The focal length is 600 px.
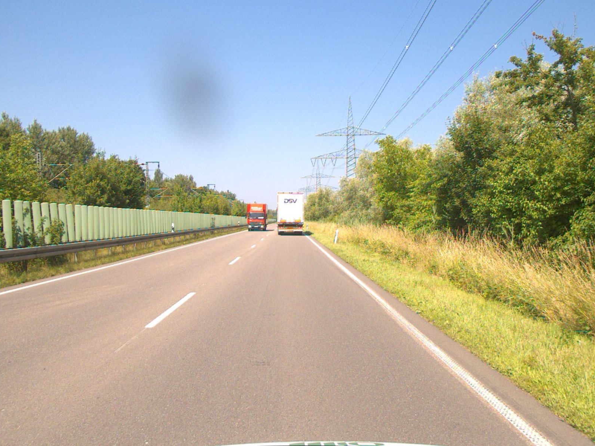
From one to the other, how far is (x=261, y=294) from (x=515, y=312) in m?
5.05

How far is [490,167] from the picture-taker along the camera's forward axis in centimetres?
1937

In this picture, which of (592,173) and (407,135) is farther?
(407,135)

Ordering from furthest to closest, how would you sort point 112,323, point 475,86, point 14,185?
1. point 475,86
2. point 14,185
3. point 112,323

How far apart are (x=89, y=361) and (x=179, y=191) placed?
189ft

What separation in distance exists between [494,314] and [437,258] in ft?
25.5

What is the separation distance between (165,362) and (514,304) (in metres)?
6.89

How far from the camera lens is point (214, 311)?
1016 centimetres

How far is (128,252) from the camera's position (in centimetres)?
2574

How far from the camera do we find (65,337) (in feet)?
26.3

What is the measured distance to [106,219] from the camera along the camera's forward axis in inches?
953

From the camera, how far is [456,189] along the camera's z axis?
24.7 m

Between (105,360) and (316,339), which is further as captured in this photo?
(316,339)

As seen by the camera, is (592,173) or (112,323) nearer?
(112,323)

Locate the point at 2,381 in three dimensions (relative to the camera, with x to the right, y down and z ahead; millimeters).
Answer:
(-2787, 1432, 5717)

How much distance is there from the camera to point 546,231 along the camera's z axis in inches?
602

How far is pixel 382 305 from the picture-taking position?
11.0 meters

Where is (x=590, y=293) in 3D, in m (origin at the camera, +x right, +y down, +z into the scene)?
(4.00, 0.92, 8.16)

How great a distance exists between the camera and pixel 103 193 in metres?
33.2

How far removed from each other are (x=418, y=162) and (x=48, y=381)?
38514mm

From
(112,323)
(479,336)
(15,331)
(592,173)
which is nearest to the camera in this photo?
(479,336)

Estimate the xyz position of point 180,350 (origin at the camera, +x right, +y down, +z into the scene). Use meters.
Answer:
(-1.38, 1.43, 7.08)

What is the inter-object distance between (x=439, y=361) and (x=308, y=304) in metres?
4.49
